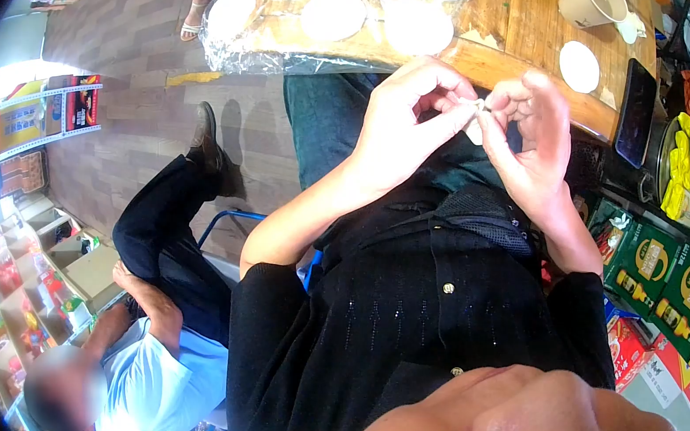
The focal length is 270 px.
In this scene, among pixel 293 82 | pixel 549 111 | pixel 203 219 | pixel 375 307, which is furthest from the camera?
pixel 203 219

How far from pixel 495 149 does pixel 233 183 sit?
106.1 cm

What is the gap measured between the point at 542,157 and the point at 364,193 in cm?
14.8

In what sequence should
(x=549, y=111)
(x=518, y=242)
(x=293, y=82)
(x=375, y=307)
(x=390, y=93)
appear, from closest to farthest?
(x=549, y=111) → (x=390, y=93) → (x=375, y=307) → (x=518, y=242) → (x=293, y=82)

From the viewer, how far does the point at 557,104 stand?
0.117 meters

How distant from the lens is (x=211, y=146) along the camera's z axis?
0.900m

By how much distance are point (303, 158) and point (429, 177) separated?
20.2cm

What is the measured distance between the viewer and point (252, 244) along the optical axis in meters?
0.335

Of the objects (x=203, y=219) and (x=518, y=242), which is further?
(x=203, y=219)

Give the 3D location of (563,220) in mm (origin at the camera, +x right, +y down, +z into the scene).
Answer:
(220, 5, 208)

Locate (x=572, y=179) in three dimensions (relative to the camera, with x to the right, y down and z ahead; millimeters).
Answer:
(772, -126, 676)

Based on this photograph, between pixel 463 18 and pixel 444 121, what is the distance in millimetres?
182

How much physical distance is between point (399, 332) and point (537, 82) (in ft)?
0.736

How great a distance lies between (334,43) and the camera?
280 mm

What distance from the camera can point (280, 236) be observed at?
11.88 inches

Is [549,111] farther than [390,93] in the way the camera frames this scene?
No

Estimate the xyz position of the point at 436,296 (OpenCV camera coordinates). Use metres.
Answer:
(0.087, 0.079, 0.243)

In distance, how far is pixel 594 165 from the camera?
616 mm

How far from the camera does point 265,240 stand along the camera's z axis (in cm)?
31.6

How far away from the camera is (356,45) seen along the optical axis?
0.907 ft

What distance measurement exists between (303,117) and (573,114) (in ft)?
1.258

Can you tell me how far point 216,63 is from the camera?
1.057 ft

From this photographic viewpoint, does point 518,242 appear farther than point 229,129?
No
